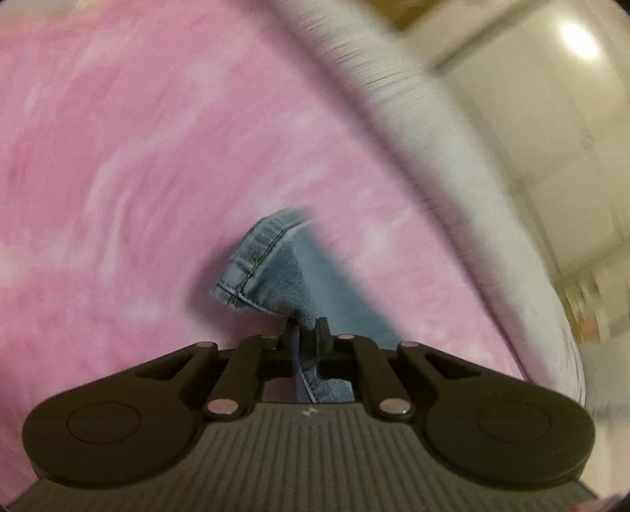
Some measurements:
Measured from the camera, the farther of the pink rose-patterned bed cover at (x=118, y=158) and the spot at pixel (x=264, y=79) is the spot at pixel (x=264, y=79).
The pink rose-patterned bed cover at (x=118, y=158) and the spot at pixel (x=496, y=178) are 0.773 m apart.
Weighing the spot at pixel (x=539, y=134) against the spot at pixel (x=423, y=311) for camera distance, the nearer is the spot at pixel (x=423, y=311).
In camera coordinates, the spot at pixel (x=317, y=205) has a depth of 0.276 m.
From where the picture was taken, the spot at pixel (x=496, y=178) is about 0.625 m away.
